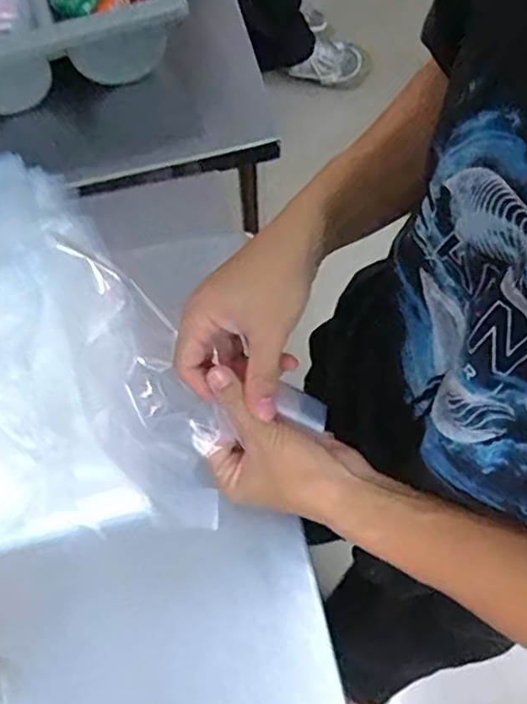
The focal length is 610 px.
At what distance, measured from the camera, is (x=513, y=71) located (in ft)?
2.27

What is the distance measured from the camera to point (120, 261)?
1.832ft

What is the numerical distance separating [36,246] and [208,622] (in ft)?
1.15

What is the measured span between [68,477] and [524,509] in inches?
12.73

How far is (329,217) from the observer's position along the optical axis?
0.41 meters

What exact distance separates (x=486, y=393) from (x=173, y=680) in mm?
325

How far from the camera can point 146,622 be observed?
46.3 cm

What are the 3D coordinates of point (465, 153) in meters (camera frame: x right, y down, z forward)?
(0.087, -0.085, 0.267)

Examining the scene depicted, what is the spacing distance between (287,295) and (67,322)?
0.21 meters

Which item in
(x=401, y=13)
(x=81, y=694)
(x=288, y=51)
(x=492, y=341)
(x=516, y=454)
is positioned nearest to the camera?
(x=492, y=341)

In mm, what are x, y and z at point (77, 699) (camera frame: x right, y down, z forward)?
(-140, 261, 446)

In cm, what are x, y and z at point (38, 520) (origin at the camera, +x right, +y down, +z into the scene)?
(-17.4, 13.0, 46.4)

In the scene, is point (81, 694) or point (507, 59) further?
point (507, 59)

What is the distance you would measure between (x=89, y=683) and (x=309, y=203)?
0.39m

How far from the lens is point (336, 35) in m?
1.76

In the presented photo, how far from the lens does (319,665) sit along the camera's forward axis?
0.45m

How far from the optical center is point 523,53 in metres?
0.69

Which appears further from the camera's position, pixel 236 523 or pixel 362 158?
pixel 236 523

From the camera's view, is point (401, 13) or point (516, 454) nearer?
point (516, 454)

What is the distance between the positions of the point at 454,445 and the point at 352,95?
1.67m

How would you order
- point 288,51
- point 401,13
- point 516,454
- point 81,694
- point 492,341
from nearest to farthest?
point 492,341 < point 516,454 < point 81,694 < point 288,51 < point 401,13

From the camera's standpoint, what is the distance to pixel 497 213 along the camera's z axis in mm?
247

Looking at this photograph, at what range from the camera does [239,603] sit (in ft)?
1.53
